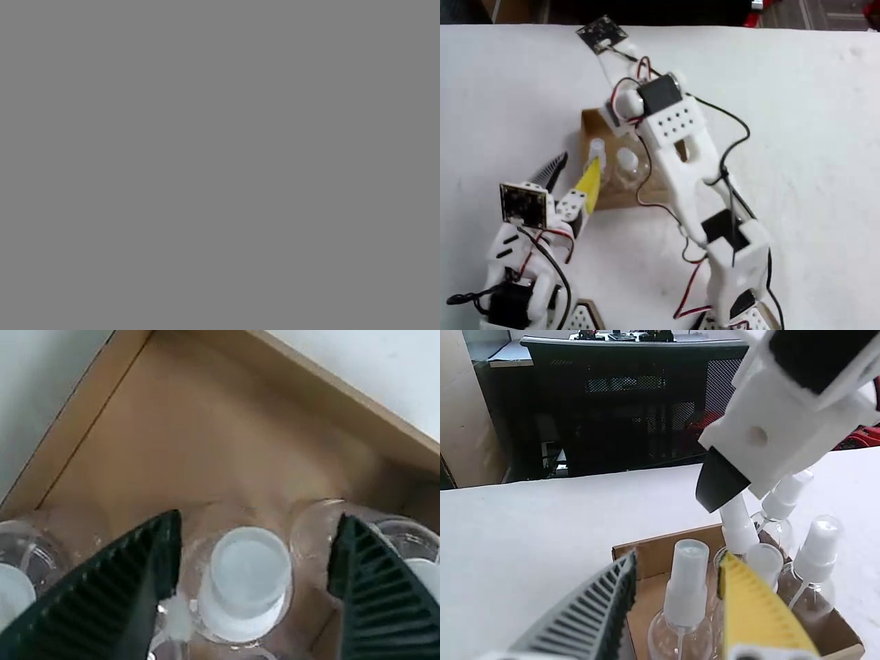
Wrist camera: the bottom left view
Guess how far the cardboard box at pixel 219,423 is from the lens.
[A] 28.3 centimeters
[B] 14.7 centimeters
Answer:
[A] 28.3 centimeters
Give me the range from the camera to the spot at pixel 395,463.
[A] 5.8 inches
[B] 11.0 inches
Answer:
[B] 11.0 inches
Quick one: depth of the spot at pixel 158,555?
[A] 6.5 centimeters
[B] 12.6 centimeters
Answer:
[B] 12.6 centimeters
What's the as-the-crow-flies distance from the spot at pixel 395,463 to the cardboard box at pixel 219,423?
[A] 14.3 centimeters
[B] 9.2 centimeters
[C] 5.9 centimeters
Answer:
[B] 9.2 centimeters
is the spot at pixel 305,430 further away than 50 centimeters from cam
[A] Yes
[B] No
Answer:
[B] No
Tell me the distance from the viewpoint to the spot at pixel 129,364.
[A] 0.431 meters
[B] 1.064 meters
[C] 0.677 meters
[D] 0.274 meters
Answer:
[D] 0.274 meters
